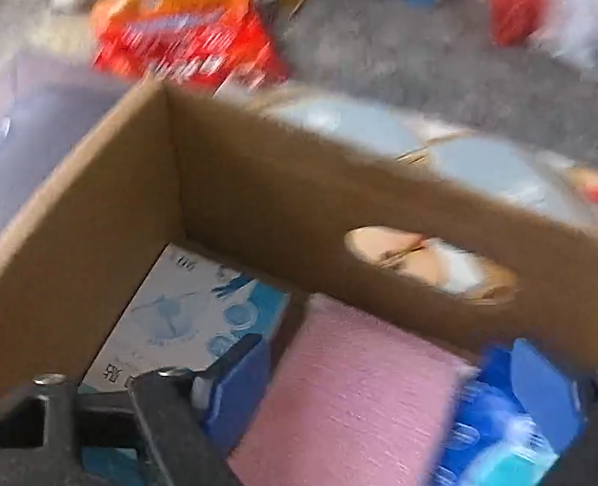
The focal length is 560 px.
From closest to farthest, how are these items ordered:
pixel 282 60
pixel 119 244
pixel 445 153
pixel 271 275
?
pixel 119 244, pixel 271 275, pixel 445 153, pixel 282 60

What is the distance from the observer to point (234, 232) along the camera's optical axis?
0.289m

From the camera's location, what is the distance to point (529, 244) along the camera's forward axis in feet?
0.743

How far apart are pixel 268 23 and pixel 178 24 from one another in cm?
25.8

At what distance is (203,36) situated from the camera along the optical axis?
116.4cm

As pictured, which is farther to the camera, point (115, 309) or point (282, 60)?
point (282, 60)

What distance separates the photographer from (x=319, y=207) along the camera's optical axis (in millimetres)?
259

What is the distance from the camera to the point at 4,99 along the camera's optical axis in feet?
1.467

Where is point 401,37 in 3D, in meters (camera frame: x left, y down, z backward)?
(-0.250, -0.522, -1.342)

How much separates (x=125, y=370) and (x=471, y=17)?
1500 millimetres

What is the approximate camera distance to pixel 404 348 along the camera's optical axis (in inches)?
10.34

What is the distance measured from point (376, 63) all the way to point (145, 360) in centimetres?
114.8

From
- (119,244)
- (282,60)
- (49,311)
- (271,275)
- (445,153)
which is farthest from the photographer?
(282,60)

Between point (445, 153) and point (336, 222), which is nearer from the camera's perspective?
point (336, 222)

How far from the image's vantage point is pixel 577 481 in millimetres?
61

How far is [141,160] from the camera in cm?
24.0

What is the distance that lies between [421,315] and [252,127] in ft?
0.413

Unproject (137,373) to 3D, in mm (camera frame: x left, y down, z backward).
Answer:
(75, 60, -247)

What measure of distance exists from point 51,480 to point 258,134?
0.198 meters

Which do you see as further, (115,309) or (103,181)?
(115,309)

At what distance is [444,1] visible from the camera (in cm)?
149.0

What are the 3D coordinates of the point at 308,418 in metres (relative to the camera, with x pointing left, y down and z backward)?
(-0.003, 0.077, -0.241)

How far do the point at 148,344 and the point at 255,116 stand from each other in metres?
0.116
